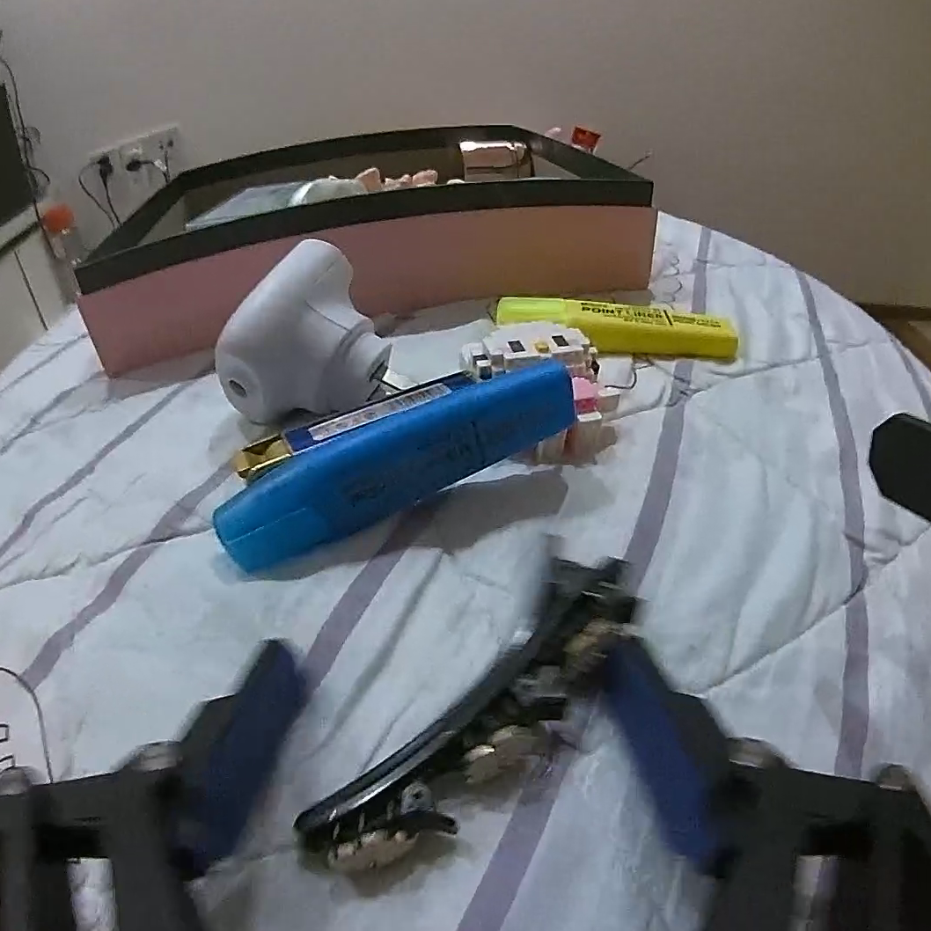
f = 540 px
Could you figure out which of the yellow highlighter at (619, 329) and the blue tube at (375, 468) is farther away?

yellow highlighter

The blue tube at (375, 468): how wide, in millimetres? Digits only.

24

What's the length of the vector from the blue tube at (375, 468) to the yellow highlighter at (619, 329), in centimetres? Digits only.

12.3

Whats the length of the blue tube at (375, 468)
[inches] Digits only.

4.0

